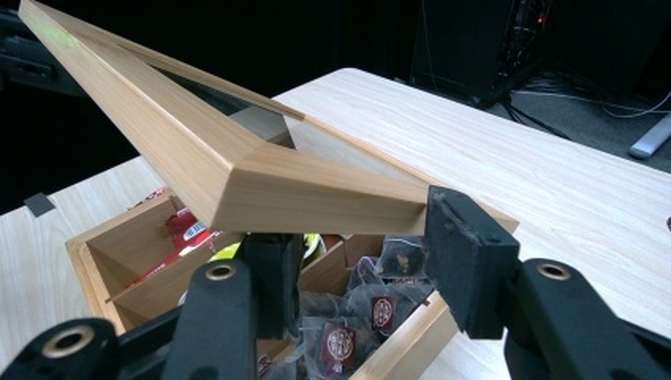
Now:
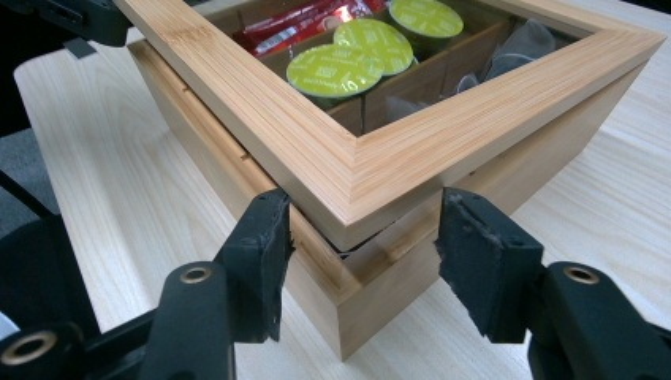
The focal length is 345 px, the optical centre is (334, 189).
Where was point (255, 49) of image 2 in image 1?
[183, 236]
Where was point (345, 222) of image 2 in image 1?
moved
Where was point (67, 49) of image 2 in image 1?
[27, 207]
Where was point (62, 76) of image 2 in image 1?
[17, 237]
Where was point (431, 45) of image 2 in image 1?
hidden
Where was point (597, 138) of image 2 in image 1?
hidden
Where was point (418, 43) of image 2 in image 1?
hidden
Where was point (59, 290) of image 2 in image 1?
out of view
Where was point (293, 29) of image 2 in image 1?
hidden
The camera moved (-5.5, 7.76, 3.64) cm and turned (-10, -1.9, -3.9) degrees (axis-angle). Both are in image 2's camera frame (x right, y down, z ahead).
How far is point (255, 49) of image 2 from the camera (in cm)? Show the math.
In image 1: (183, 236)
Lens distortion: small
With the camera's turn undone = (183, 236) rotated by (10, 1.9, 3.9) degrees = (197, 166)
Shift in y = 166 - 49 = 117 px
Pixels from centre = 166 - 189 = -23 px
Depth = (focal length * move down - pixels from centre * move ahead) / shift = (345 * 7.76 - (-23) * 3.64) / 117 = (2677.2 - (-83.72)) / 117 = 2760.92 / 117 = 23.6 cm
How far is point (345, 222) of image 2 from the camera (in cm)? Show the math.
In image 1: it moved, so can't triangulate
Depth by eye ~ 8.4 cm
